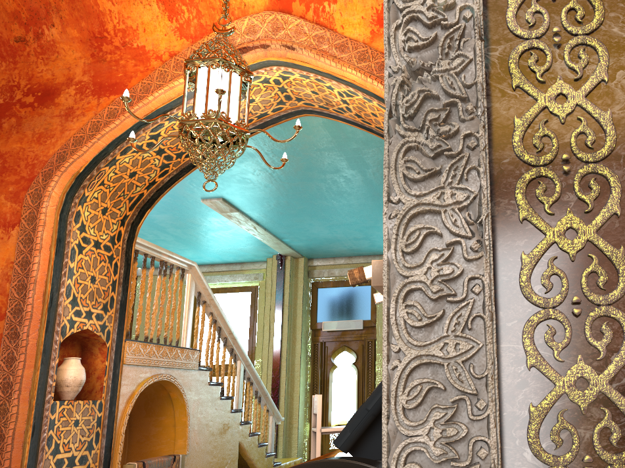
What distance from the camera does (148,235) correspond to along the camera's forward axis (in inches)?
462

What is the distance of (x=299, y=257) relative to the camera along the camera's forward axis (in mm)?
12963

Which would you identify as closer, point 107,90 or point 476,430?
point 476,430

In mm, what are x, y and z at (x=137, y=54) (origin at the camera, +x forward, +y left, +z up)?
(5891, 1575, 1645)

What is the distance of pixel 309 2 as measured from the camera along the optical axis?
5.31 meters

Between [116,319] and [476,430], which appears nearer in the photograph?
[476,430]

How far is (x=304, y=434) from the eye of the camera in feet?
40.3

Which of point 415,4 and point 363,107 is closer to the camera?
point 415,4

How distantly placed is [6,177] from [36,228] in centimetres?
69

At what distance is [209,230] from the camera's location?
11.3m

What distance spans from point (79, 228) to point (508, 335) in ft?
17.9

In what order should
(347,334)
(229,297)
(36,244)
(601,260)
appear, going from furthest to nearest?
(229,297) > (347,334) > (36,244) > (601,260)

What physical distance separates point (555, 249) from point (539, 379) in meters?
0.30

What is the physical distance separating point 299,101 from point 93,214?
2.28 metres

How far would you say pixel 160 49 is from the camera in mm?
5823

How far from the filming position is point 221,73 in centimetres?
425

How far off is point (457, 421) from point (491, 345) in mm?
169

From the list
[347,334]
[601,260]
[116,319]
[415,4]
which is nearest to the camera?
[601,260]

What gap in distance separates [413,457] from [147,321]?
630 cm

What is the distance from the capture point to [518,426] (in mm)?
1120

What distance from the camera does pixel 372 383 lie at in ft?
39.9

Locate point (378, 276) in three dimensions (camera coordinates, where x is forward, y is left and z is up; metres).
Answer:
(5.50, -0.64, -0.41)

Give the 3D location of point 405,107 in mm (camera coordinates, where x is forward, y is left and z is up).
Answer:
(1305, -208, 293)
